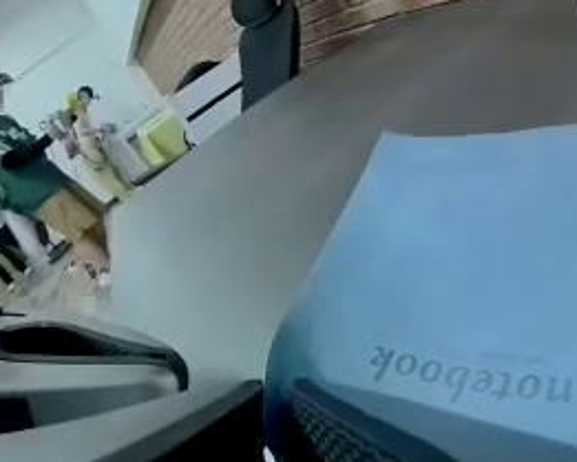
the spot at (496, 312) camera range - 5 in.
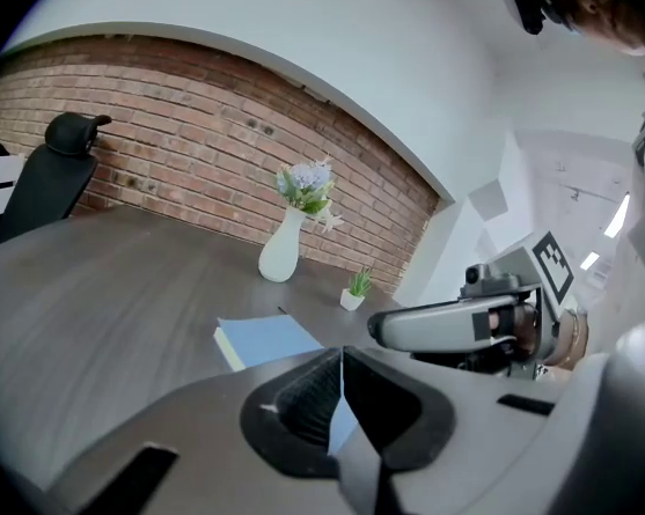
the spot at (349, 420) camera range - 7 in.
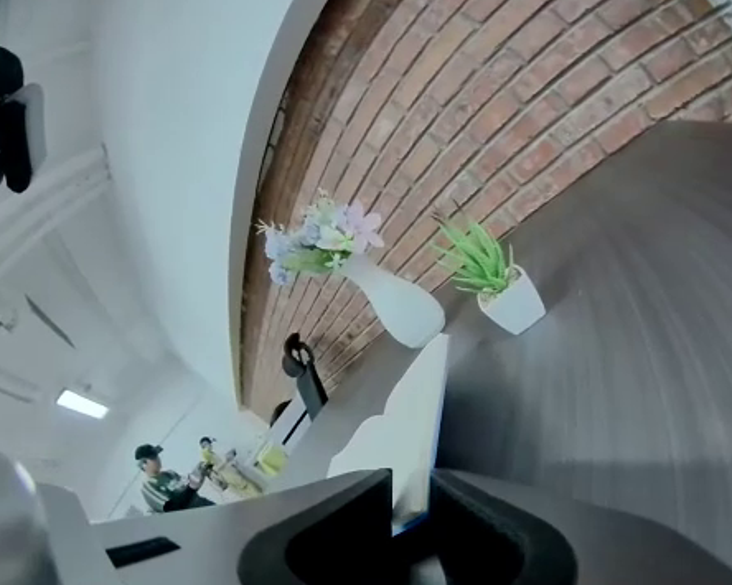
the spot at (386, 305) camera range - 17 in.
